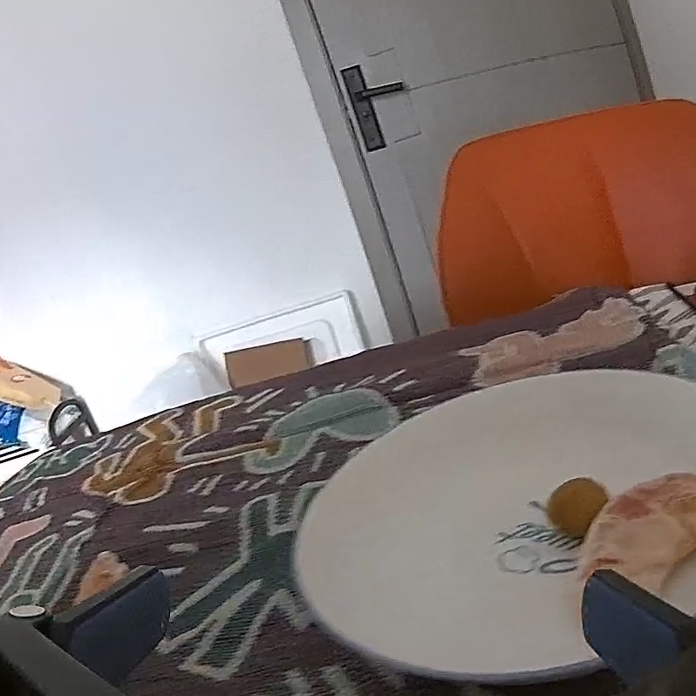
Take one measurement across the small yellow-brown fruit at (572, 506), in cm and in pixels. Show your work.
Physical size: about 2.6 cm
Edges: (557, 530), (592, 479)
Size in pixels = sqrt((592 - 557)^2 + (530 - 479)^2) = 62 px
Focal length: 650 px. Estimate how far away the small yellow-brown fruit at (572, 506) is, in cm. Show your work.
Depth = focal length * physical size / size in pixels = 650 * 2.6 / 62 = 27.3 cm
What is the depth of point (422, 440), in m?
0.336
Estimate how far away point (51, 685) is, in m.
0.068
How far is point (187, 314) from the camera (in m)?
1.839
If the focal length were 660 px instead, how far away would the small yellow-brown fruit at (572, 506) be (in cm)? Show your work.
Depth = focal length * physical size / size in pixels = 660 * 2.6 / 62 = 27.7 cm
